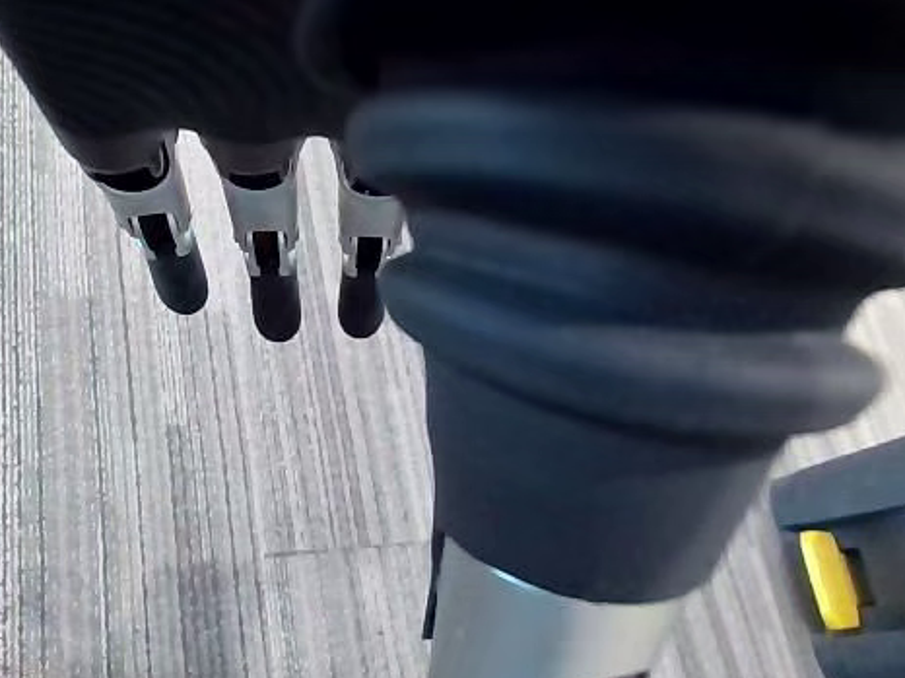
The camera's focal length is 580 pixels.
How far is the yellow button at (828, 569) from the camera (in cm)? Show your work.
True size ≈ 10.8 cm
Endpoints: (817, 531), (845, 628)
Size in the image = √((845 - 817)² + (628 - 531)²) = 101 px
Depth = focal length × true size / size in the image = 580 × 10.8 / 101 = 62.0 cm
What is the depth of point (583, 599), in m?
0.068
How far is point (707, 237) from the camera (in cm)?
4.9
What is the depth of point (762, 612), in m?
0.628
